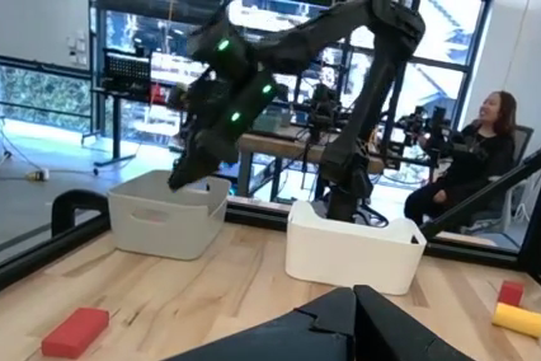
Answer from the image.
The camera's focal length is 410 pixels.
### Is the red block at 73,336 at a distance of less than 6 inches from the tips of the gripper fingers? (Y/N)
N.

